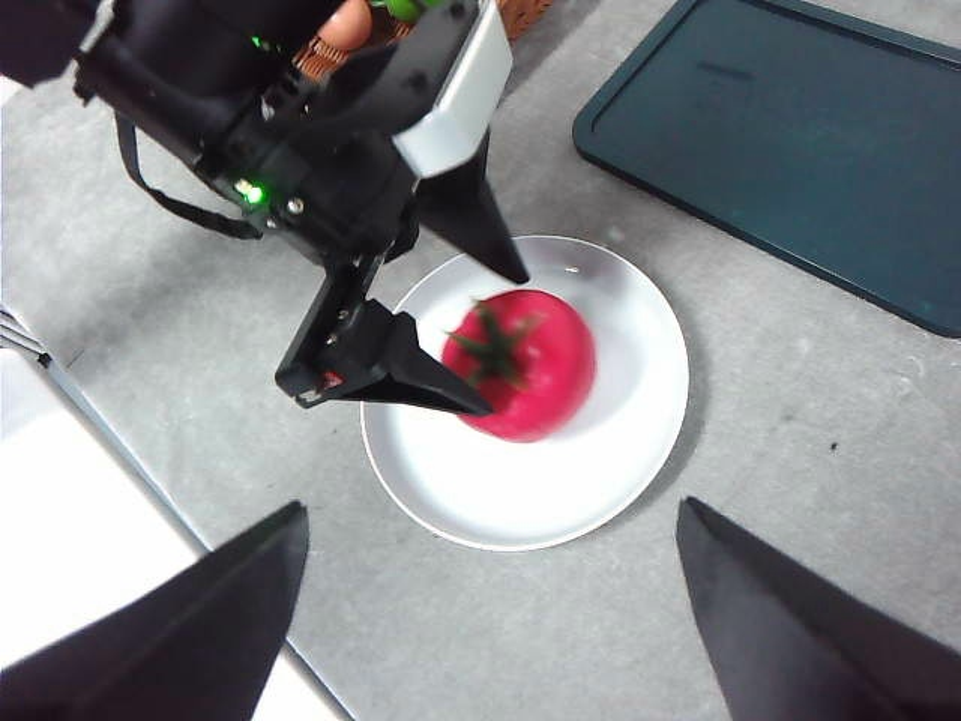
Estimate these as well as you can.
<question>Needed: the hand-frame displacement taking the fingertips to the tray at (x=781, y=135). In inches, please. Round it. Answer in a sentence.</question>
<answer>Seen from the gripper's frame, the fingertips reach the tray at (x=781, y=135) by moving 7 in to the right, 2 in up and 13 in forward.</answer>
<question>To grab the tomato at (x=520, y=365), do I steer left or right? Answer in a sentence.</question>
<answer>In the photo, the tomato at (x=520, y=365) is found to the right of the gripper.</answer>
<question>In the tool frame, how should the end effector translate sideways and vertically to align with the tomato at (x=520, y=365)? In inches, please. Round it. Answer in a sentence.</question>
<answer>Move the gripper 1 in to the right and 2 in down.</answer>
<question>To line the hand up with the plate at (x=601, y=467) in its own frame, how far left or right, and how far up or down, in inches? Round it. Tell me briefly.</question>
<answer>Shift 2 in to the right and 4 in down.</answer>
